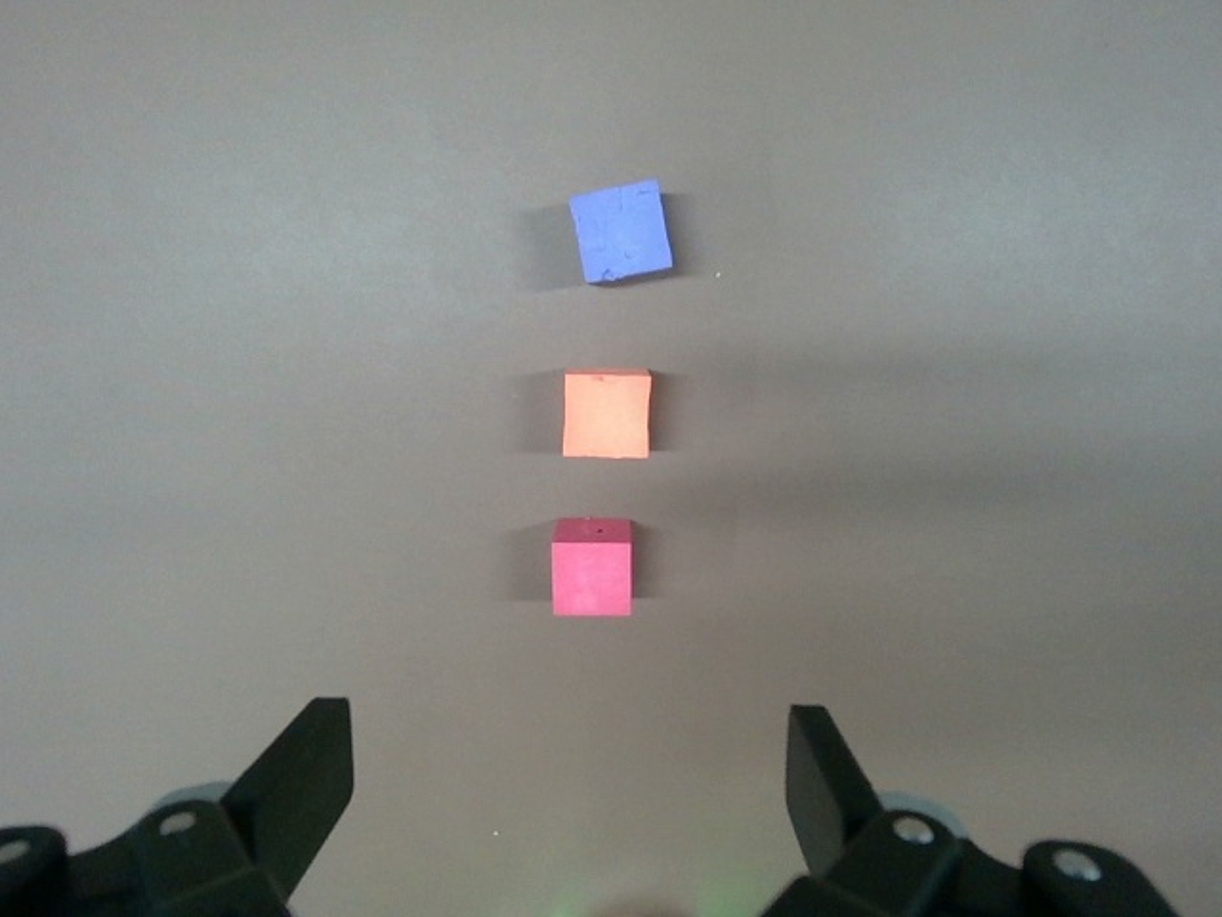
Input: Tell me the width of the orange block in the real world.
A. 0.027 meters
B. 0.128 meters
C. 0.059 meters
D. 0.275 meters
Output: C
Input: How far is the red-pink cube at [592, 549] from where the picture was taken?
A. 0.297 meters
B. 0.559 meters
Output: B
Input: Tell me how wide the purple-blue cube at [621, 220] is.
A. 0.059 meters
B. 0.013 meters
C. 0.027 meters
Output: A
